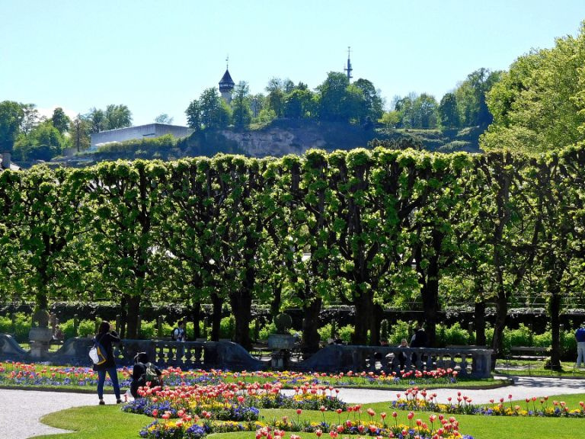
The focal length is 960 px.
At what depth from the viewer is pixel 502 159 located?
36.0 m

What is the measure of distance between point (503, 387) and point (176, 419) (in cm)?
1302

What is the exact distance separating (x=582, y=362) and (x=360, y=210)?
1030cm

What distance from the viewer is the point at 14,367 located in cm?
2923

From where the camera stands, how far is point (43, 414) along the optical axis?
19266 mm

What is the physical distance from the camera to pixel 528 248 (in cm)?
3541

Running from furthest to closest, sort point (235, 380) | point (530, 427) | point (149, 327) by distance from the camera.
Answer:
point (149, 327)
point (235, 380)
point (530, 427)

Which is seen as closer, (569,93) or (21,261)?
(21,261)

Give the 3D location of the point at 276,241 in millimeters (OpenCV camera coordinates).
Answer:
(-626, 859, 36875)

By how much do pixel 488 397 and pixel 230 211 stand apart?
1543 cm

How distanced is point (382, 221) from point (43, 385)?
14.3m

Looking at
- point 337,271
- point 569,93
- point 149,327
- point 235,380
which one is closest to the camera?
point 235,380

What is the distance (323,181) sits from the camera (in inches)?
1401

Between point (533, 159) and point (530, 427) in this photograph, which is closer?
point (530, 427)

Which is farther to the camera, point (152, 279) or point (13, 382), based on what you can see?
point (152, 279)

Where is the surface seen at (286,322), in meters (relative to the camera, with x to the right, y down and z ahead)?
(-0.21, 3.42, 31.92)

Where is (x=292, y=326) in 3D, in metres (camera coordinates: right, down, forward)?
(-0.02, 5.38, 48.47)

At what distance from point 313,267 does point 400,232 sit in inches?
137

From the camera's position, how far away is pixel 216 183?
37969 millimetres

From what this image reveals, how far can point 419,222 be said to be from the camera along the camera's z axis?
34.5m

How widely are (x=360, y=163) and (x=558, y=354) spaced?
10026mm

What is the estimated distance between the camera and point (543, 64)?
63625mm

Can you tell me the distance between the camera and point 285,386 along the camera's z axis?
25094mm
